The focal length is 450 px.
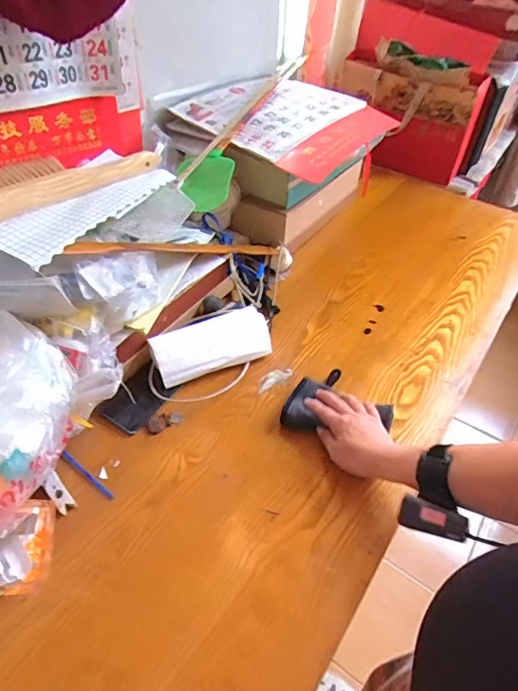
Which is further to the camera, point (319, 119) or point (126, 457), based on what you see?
point (319, 119)

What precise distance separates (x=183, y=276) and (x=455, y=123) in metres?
0.909

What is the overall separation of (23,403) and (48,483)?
161 millimetres

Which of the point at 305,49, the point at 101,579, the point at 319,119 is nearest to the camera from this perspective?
the point at 101,579

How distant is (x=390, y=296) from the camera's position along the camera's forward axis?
0.875m

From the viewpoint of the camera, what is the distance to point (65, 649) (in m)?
0.460

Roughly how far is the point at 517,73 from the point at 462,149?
0.238 meters

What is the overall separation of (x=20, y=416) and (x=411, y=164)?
48.80 inches

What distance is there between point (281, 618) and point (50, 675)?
0.236 meters

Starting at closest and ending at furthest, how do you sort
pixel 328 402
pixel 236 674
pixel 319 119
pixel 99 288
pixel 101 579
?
pixel 236 674 < pixel 101 579 < pixel 99 288 < pixel 328 402 < pixel 319 119

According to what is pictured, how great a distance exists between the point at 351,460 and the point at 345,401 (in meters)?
0.105

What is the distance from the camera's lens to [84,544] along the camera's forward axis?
536 millimetres

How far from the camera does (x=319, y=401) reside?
25.86 inches

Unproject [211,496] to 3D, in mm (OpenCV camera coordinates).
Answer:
(-61, 194, 580)

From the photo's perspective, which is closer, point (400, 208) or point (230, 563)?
point (230, 563)

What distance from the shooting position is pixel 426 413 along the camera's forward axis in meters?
0.686

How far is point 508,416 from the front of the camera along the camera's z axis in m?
1.670

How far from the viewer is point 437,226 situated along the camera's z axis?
1.053m

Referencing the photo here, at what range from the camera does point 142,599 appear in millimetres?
492

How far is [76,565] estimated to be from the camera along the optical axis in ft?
1.703

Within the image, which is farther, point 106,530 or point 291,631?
point 106,530

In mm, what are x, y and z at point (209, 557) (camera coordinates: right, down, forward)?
(-57, 246, 522)

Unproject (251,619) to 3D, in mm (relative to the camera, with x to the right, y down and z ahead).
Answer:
(-8, 293, 482)
